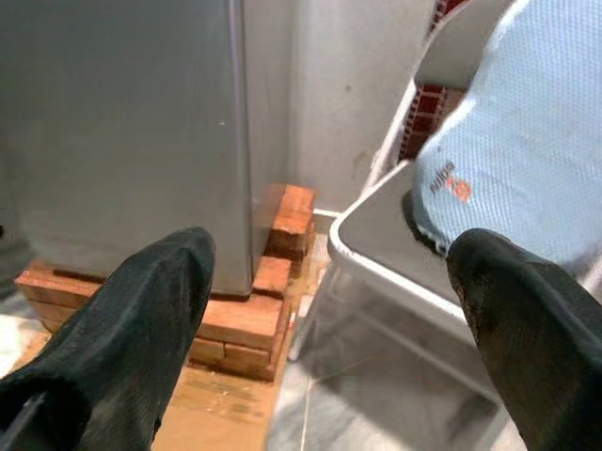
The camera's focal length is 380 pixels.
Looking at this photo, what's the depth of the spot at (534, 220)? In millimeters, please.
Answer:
Close to 527mm.
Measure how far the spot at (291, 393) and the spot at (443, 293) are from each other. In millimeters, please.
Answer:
approx 463mm
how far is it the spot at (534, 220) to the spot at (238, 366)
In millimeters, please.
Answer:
About 626mm, straight-line.
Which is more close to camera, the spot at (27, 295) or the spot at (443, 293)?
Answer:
That would be the spot at (443, 293).
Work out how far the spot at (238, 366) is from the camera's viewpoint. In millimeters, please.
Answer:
It's roughly 808mm from the lens.
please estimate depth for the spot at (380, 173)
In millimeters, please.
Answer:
Depth: 751mm.
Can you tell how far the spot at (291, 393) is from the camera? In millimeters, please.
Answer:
I'd estimate 820mm.
